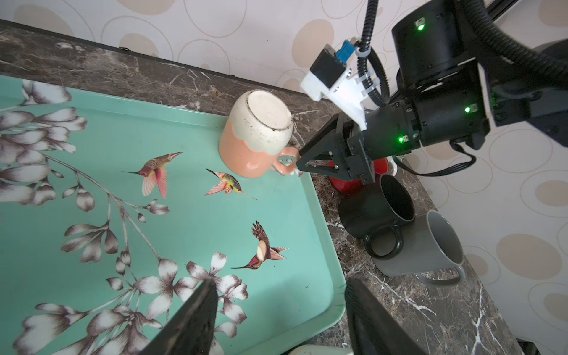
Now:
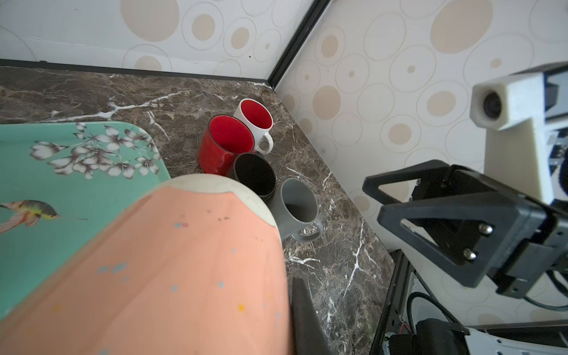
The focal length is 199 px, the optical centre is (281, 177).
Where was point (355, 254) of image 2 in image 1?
[475, 324]
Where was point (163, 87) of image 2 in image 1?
[302, 104]
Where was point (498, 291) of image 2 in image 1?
moved
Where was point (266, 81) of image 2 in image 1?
hidden
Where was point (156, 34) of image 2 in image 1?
[307, 61]
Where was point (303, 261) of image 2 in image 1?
[418, 307]
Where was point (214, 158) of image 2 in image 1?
hidden
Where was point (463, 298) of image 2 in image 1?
out of view
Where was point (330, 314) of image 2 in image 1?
out of view
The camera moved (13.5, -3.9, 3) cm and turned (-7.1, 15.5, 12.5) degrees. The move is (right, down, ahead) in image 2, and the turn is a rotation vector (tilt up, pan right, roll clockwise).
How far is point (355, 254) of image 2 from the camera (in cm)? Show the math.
In image 1: (475, 324)
Lens distortion: small, but non-square pixels can throw off triangulation
Depth by eye ≈ 52.1 cm
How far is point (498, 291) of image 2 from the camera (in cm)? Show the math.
In image 1: it moved, so can't triangulate
Depth by eye ≈ 14.4 cm
